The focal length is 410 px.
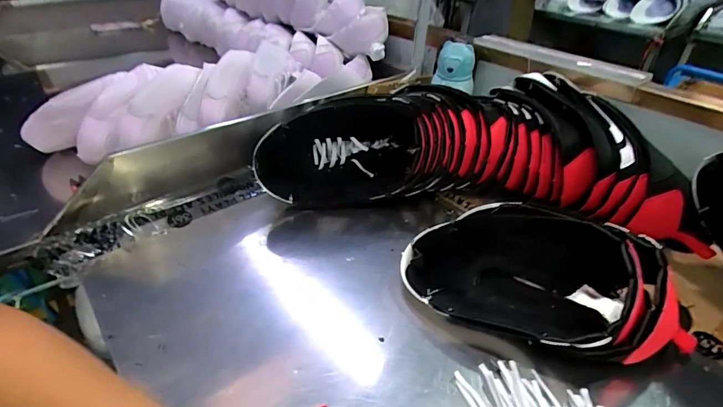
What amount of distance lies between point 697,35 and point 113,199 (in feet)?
7.811

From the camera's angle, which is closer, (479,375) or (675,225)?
(479,375)

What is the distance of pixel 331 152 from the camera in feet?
2.144

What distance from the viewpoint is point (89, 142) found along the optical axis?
2.160ft

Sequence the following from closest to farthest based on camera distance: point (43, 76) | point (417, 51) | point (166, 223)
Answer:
1. point (166, 223)
2. point (417, 51)
3. point (43, 76)

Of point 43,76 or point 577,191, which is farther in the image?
point 43,76

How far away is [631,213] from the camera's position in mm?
519

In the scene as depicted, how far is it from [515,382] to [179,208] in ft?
1.670

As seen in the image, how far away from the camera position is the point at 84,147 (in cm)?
66.2

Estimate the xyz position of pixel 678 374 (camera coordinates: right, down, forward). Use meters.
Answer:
(0.329, 0.177, 0.431)

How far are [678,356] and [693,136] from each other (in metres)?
0.348

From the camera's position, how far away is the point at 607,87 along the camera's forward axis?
0.673 meters

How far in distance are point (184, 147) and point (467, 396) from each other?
52.4 cm

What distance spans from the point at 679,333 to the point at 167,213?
65.6 centimetres

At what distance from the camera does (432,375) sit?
1.373 ft

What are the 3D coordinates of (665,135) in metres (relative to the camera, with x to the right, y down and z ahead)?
(0.464, -0.105, 0.633)

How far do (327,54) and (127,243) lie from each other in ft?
1.783

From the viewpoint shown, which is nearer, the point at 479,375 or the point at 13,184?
the point at 479,375

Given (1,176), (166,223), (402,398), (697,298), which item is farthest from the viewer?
(1,176)

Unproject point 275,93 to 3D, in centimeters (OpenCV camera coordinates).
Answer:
(-16.0, -20.4, 77.3)

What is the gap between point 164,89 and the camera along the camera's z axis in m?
0.728

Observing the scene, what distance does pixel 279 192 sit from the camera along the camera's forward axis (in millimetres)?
634

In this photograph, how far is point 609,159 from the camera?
1.720 feet
